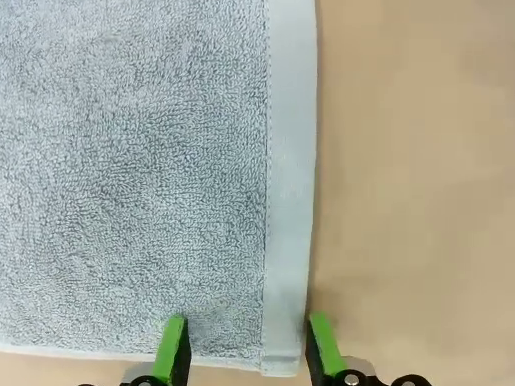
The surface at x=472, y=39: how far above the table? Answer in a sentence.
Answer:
Measured up from the table, the surface at x=472, y=39 is at 0.0 inches.
